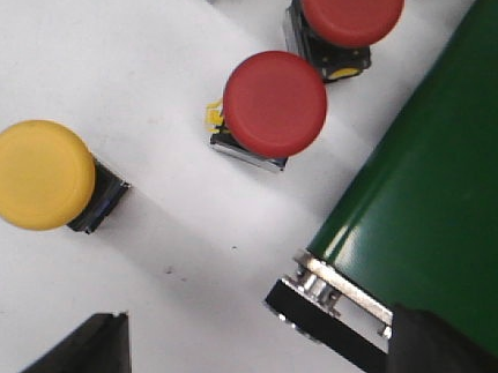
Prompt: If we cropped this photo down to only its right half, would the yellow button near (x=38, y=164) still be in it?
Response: No.

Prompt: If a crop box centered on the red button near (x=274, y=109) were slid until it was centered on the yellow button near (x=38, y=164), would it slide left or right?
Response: Left.

